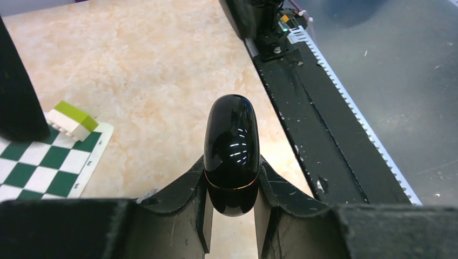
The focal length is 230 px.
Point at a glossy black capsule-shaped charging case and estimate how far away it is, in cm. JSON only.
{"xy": [232, 135], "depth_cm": 9.3}
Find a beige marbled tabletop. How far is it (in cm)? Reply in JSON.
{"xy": [151, 70], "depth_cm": 46.0}
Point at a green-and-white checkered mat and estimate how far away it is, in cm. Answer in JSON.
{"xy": [38, 167], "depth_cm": 36.4}
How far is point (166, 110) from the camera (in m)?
0.411
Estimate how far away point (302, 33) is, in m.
0.490
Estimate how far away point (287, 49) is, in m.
0.460
